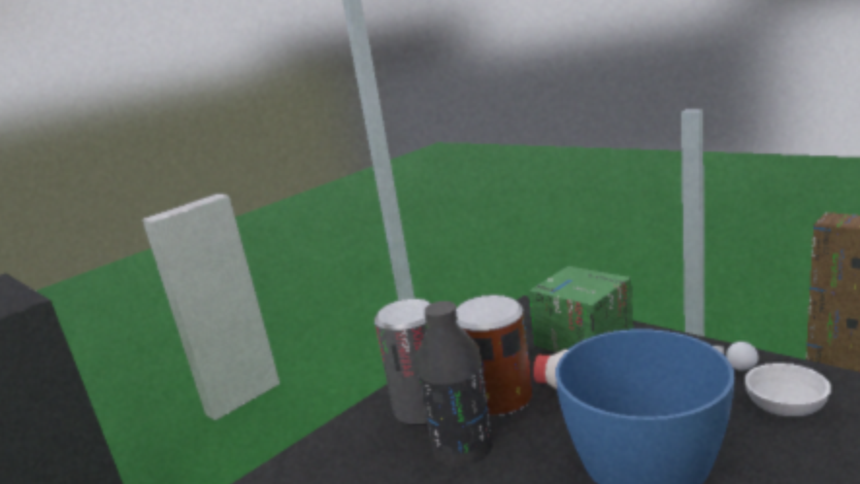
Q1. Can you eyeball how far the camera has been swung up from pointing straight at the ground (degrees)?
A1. 71

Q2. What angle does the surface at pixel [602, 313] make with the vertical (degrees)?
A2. 0

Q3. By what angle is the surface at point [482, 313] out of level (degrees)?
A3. 1

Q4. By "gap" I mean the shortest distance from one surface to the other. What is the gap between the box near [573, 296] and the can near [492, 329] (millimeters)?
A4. 77

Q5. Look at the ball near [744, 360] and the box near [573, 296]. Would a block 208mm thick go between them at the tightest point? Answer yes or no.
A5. No

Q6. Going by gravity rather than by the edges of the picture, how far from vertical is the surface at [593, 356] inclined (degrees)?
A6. 5

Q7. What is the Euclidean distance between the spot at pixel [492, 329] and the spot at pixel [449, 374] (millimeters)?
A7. 84

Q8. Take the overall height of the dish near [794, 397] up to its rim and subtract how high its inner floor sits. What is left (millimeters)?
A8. 14

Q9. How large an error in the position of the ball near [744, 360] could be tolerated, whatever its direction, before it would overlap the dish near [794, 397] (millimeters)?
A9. 13

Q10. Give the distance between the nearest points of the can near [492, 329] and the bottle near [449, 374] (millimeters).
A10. 21

